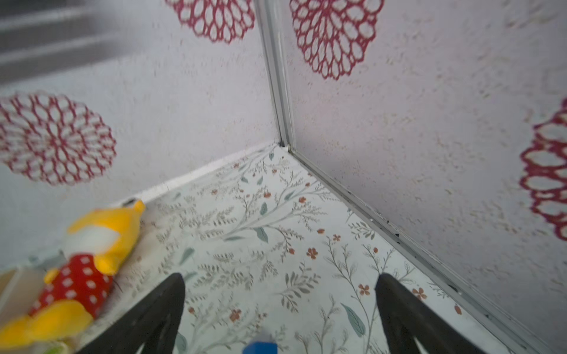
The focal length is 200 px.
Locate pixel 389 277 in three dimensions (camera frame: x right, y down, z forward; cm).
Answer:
(4.9, 4.3, 8.8)

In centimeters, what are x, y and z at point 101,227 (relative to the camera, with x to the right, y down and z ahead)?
(-27.9, 7.8, 30.7)

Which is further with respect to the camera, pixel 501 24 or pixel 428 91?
pixel 428 91

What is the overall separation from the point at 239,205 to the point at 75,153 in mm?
353

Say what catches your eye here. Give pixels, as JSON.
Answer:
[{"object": "small dark blue block", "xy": [261, 347]}]

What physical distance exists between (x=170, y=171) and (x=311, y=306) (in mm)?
447

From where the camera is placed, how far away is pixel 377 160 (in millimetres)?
338

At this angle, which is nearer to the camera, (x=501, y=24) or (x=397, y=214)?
(x=501, y=24)

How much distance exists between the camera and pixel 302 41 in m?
0.384

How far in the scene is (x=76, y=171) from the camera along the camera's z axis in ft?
1.377

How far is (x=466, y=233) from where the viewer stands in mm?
252

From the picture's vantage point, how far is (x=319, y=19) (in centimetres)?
32.6

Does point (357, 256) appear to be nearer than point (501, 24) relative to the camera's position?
No

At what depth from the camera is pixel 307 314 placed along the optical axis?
0.801 feet

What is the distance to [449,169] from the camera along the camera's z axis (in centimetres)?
24.0

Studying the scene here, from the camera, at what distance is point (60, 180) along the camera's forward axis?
41.3cm

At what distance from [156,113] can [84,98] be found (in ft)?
0.382

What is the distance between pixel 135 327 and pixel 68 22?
0.491m
